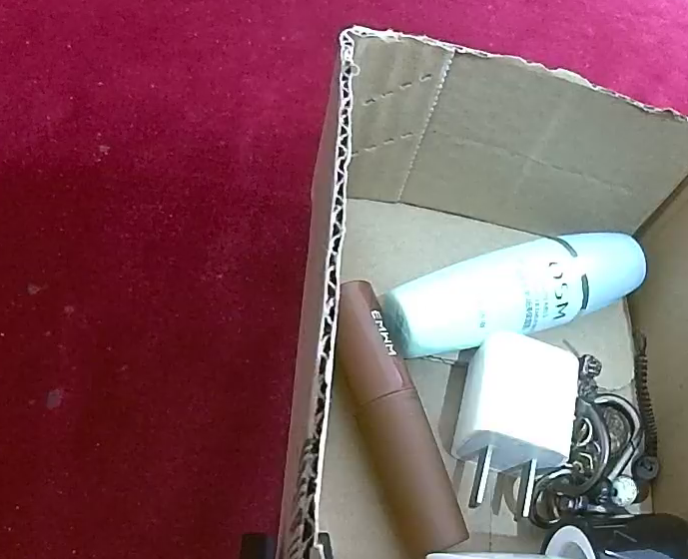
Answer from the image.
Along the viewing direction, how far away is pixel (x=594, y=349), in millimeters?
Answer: 183
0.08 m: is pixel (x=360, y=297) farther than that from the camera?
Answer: Yes.
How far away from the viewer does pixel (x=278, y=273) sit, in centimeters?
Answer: 18.8
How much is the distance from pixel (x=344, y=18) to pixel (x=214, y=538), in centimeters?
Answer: 22.7
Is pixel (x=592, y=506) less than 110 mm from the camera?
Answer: No.
